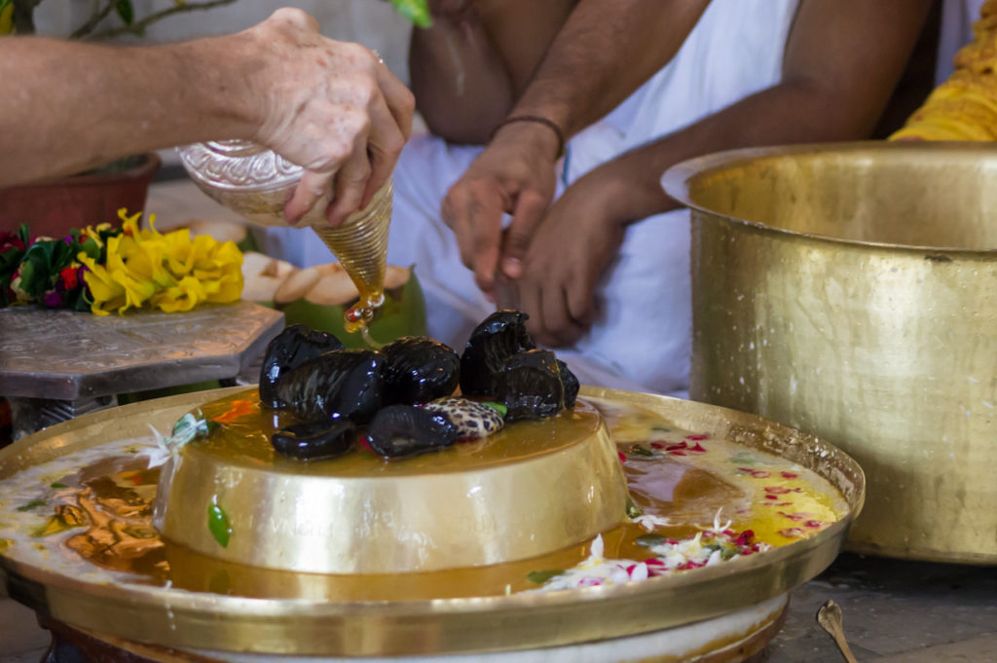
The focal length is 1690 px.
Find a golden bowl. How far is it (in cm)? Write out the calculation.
Location: (392, 499)
Opposite edges: (158, 507), (624, 492)
Apparent span = √((624 - 158)² + (507 - 492)²) = 466 px
Real span ≈ 24.1 cm
Distance from the camera = focal length · real span / apparent span = 1690 · 24.1 / 466 = 87.4 cm
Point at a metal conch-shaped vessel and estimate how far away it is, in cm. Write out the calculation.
Location: (265, 206)
Opposite edges: (190, 145), (385, 268)
Apparent span = √((385 - 190)² + (268 - 145)²) = 231 px
Real span ≈ 13.2 cm
Distance from the camera = focal length · real span / apparent span = 1690 · 13.2 / 231 = 96.6 cm
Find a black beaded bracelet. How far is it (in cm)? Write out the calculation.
Location: (536, 121)
Opposite edges: (499, 122), (564, 134)
Apparent span = √((564 - 499)² + (134 - 122)²) = 66 px
Real span ≈ 5.6 cm
Distance from the camera = focal length · real span / apparent span = 1690 · 5.6 / 66 = 143.4 cm
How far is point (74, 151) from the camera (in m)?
0.853
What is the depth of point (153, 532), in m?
0.914
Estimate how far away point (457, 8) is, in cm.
190.0
